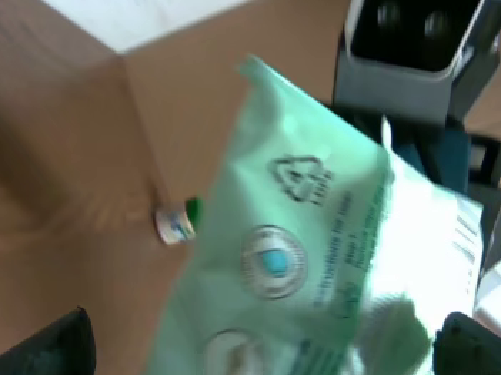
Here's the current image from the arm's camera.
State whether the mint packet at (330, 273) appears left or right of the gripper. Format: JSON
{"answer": "right"}
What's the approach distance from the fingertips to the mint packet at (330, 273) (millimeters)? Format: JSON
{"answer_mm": 8}
